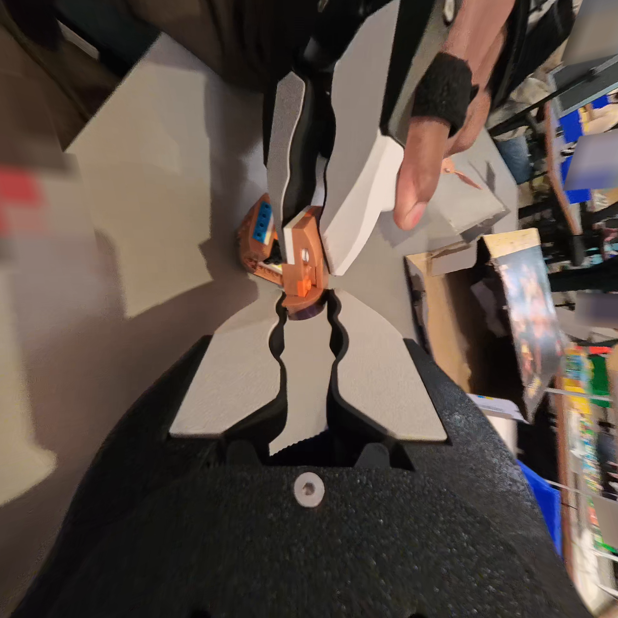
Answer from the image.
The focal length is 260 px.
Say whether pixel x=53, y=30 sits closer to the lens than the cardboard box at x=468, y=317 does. Yes.
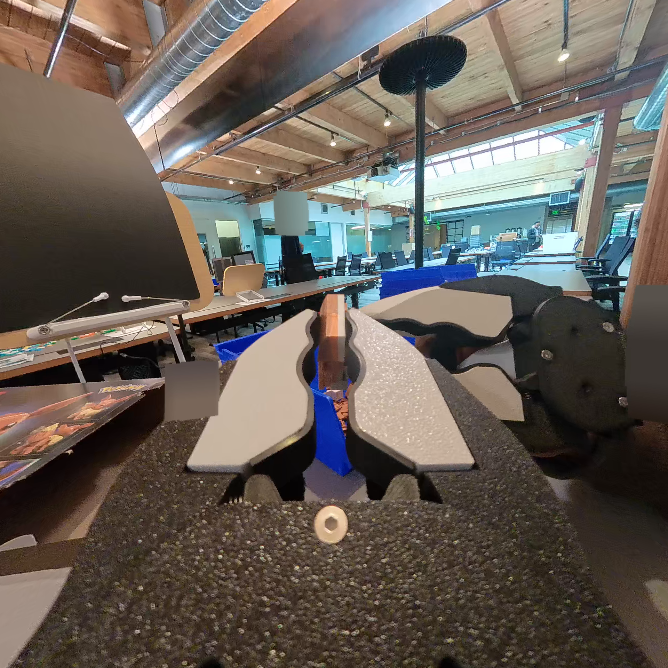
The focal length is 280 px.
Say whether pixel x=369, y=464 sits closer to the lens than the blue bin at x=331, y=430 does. Yes.
